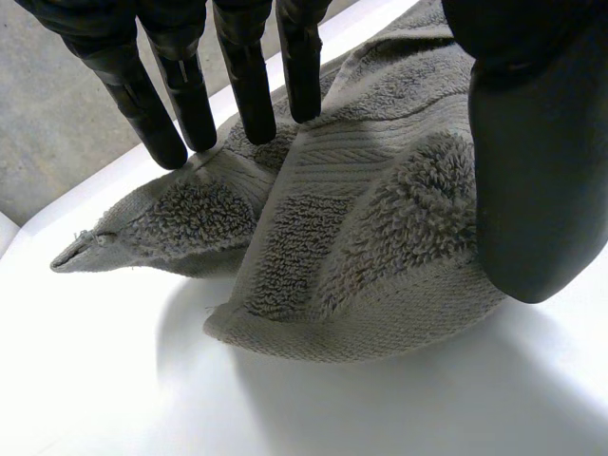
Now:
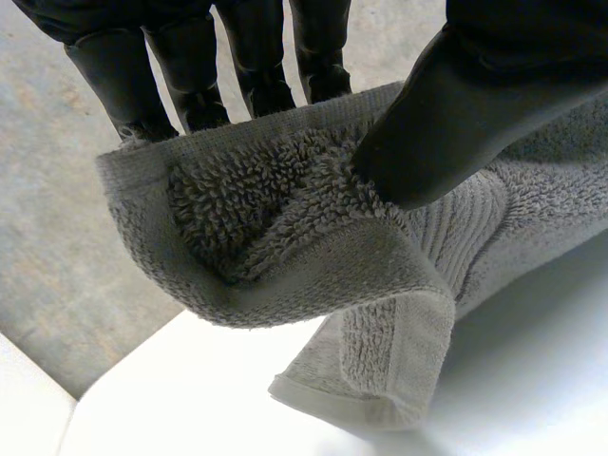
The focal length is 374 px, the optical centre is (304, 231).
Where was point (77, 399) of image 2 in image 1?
[20, 226]
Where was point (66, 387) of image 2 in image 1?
[7, 213]
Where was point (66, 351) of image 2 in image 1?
[2, 174]
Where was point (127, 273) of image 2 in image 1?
[66, 91]
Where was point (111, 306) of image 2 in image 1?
[50, 129]
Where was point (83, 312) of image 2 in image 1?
[15, 131]
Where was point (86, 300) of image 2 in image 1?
[18, 118]
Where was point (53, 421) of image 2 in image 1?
out of view
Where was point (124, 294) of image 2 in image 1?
[65, 116]
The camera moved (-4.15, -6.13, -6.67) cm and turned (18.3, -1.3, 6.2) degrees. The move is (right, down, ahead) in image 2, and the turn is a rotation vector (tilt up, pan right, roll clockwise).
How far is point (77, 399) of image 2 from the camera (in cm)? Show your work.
In image 1: (20, 226)
Lens distortion: small
With the camera's turn undone = (20, 226) rotated by (-18.3, 1.3, -6.2) degrees = (24, 381)
Parallax in x = 24 - 77 = -53 px
Pixels from centre = 24 - 304 = -280 px
Depth = (focal length * move right - pixels from centre * move ahead) / parallax = (374 * (-4.15) - (-280) * (-6.67)) / (-53) = (-1552.1 - 1867.6) / (-53) = -3419.7 / (-53) = 64.5 cm
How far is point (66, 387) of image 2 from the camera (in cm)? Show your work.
In image 1: (7, 213)
Lens distortion: small
With the camera's turn undone = (7, 213) rotated by (-18.3, 1.3, -6.2) degrees = (12, 368)
Parallax in x = 12 - 66 = -54 px
Pixels from centre = 12 - 304 = -292 px
Depth = (focal length * move right - pixels from centre * move ahead) / parallax = (374 * (-4.15) - (-292) * (-6.67)) / (-54) = (-1552.1 - 1947.64) / (-54) = -3499.74 / (-54) = 64.8 cm
